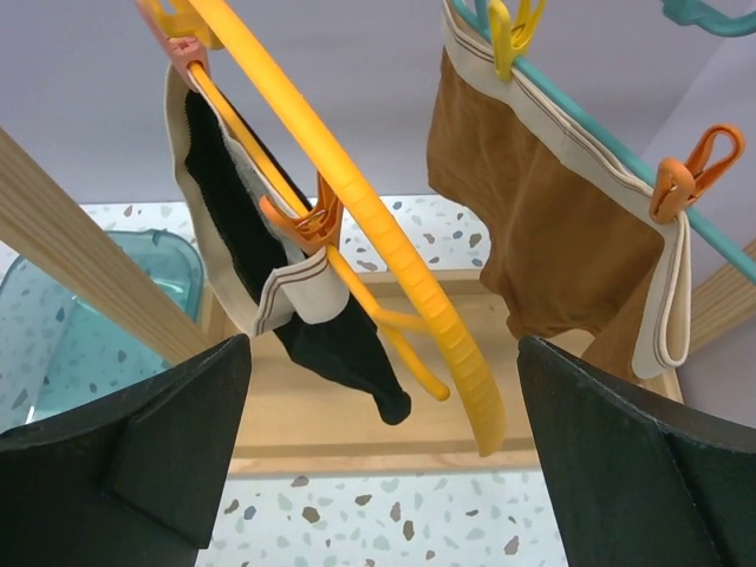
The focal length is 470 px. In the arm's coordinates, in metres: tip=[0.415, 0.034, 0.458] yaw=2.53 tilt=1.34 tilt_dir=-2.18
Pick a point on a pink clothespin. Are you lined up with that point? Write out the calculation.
Pink clothespin: pixel (184, 52)
Going straight down, the gripper lands at: (396, 468)
Gap right in the picture ≈ -0.109 m
Gap up in the picture ≈ 0.176 m
Picture right, in the arm's axes = (cos(yaw), sin(yaw)) = (cos(2.53), sin(2.53)) = (-0.819, 0.574)
Picture up, in the arm's axes = (-sin(yaw), cos(yaw)) = (-0.574, -0.819)
Move = gap right * picture right + gap up * picture up = -0.109 * (-0.819, 0.574) + 0.176 * (-0.574, -0.819) = (-0.012, -0.207) m
Goal = tip + move = (0.415, 0.034) + (-0.012, -0.207) = (0.403, -0.173) m
Distance to move = sqrt((-0.012)^2 + (-0.207)^2) = 0.207 m
Lined up (within 0.02 m)? 0.207 >= 0.02, so no
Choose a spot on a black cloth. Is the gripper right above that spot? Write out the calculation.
Black cloth: pixel (343, 349)
Going straight down, the gripper lands at: (396, 468)
Gap right in the picture ≈ -0.029 m
Gap up in the picture ≈ 0.041 m
Picture right, in the arm's axes = (cos(yaw), sin(yaw)) = (cos(2.53), sin(2.53)) = (-0.819, 0.574)
Picture up, in the arm's axes = (-sin(yaw), cos(yaw)) = (-0.574, -0.819)
Move = gap right * picture right + gap up * picture up = -0.029 * (-0.819, 0.574) + 0.041 * (-0.574, -0.819) = (0.000, -0.050) m
Goal = tip + move = (0.415, 0.034) + (0.000, -0.050) = (0.415, -0.016) m
Distance to move = sqrt(0.000^2 + (-0.050)^2) = 0.050 m
Lined up (within 0.02 m)? 0.050 >= 0.02, so no
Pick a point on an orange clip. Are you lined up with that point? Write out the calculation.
Orange clip: pixel (680, 182)
Going straight down, the gripper lands at: (396, 468)
Gap right in the picture ≈ 0.123 m
Gap up in the picture ≈ 0.074 m
Picture right, in the arm's axes = (cos(yaw), sin(yaw)) = (cos(2.53), sin(2.53)) = (-0.819, 0.574)
Picture up, in the arm's axes = (-sin(yaw), cos(yaw)) = (-0.574, -0.819)
Move = gap right * picture right + gap up * picture up = 0.123 * (-0.819, 0.574) + 0.074 * (-0.574, -0.819) = (-0.143, 0.010) m
Goal = tip + move = (0.415, 0.034) + (-0.143, 0.010) = (0.272, 0.044) m
Distance to move = sqrt((-0.143)^2 + 0.010^2) = 0.143 m
Lined up (within 0.02 m)? 0.143 >= 0.02, so no
